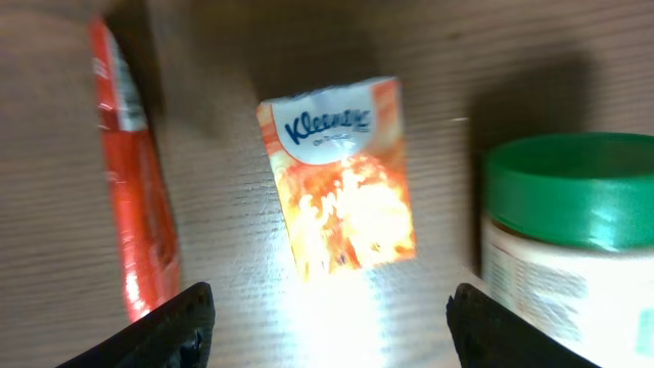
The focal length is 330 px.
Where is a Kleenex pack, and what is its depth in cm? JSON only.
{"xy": [339, 174], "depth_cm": 11.6}
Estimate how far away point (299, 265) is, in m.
0.127
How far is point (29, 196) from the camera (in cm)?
13.7
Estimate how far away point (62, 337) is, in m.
0.159
